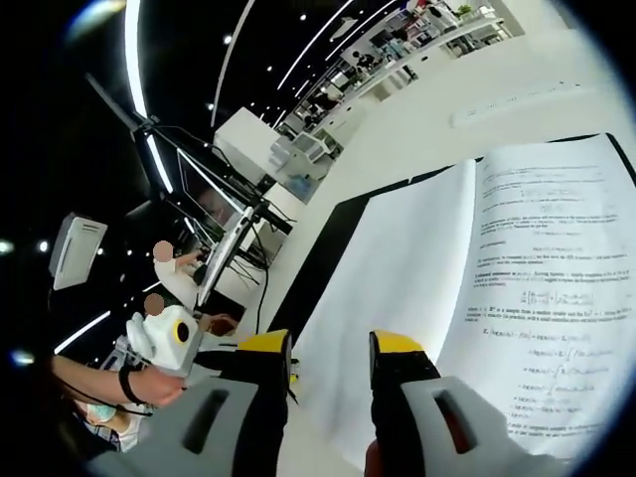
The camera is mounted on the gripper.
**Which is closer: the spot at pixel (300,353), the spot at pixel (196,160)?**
the spot at pixel (300,353)

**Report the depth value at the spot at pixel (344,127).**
2408 millimeters

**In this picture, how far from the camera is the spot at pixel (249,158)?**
3897 millimeters

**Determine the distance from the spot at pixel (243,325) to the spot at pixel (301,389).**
305 millimeters

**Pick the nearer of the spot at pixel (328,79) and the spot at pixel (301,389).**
the spot at pixel (301,389)

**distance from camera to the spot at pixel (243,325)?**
443 millimeters

